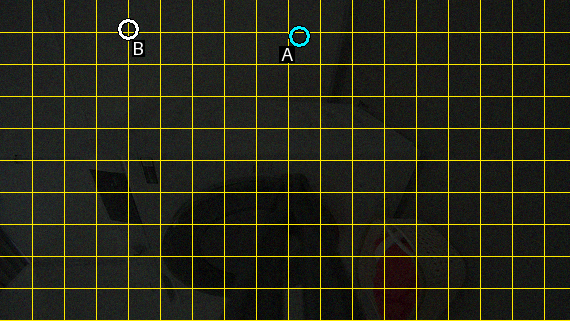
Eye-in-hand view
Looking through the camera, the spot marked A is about 728 mm away.
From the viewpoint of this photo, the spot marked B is 632 mm away.
